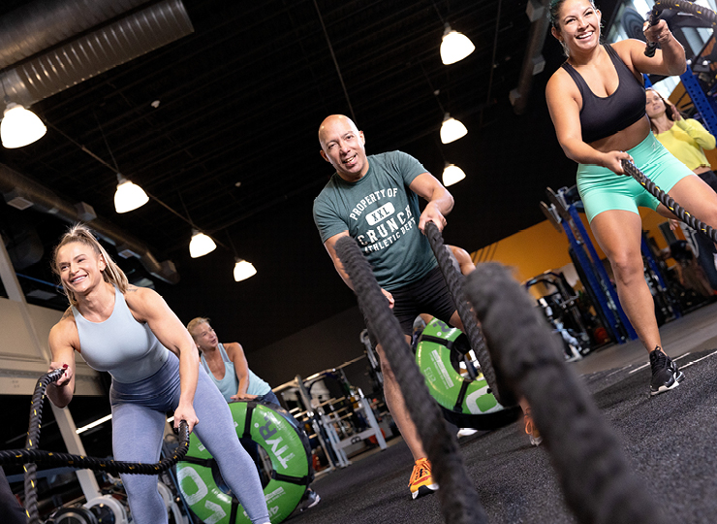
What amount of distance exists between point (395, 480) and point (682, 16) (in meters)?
4.27

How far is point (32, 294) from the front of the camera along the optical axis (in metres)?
11.3

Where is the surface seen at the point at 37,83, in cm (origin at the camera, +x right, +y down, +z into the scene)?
(-311, -172, 614)

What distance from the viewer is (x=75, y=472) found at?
995cm

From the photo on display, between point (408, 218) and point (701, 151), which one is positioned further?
point (701, 151)

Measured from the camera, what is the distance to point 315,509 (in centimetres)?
446

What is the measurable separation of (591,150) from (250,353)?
1256 cm

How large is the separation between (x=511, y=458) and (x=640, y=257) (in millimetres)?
996

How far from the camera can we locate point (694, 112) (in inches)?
283

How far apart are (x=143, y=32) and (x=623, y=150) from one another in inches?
193

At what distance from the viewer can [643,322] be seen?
2.66 meters

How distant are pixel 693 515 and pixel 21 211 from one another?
34.7 feet

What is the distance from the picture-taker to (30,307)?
9.83m

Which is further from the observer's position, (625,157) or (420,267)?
(420,267)

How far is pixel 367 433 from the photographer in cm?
952

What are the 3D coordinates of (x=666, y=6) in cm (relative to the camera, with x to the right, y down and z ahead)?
(125, -104, 258)

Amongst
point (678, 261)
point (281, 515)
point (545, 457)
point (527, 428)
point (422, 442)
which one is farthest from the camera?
point (678, 261)

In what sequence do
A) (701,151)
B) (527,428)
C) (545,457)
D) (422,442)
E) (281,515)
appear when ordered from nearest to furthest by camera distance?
1. (422,442)
2. (545,457)
3. (527,428)
4. (281,515)
5. (701,151)

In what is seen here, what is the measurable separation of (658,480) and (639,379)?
2.27 meters

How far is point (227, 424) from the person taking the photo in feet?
8.24

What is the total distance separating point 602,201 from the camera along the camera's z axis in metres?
2.70

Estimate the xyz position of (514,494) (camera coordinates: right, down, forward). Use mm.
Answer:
(437, 651, 1781)

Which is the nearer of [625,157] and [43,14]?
[625,157]
